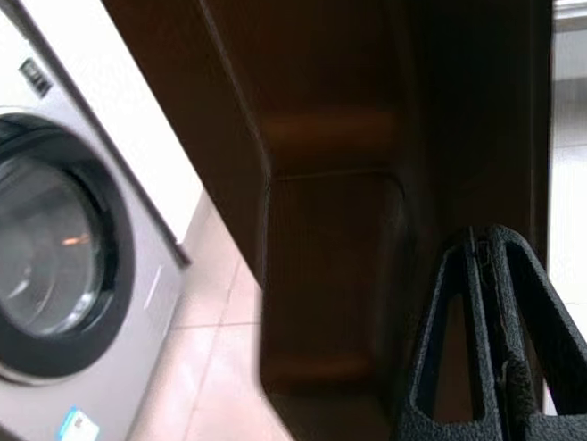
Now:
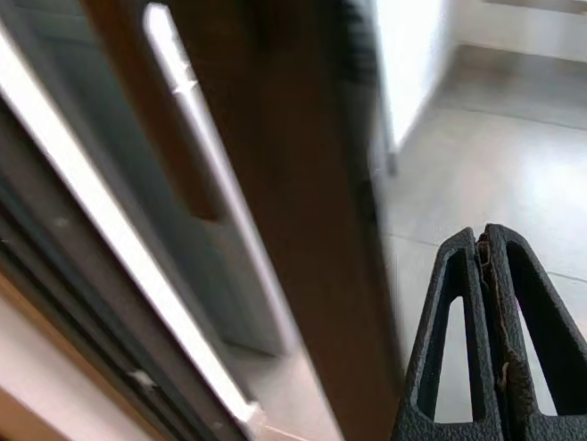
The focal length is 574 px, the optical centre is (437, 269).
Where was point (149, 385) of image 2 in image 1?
out of view
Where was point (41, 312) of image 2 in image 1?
out of view
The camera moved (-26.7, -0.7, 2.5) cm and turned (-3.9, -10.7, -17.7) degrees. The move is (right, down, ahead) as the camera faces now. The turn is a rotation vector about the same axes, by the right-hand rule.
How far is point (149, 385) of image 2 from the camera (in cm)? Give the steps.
Match in image 1: out of view, so can't triangulate
Depth by eye ≈ 81.2 cm
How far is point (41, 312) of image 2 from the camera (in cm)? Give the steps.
Match in image 1: out of view, so can't triangulate
Depth by eye ≈ 62.7 cm
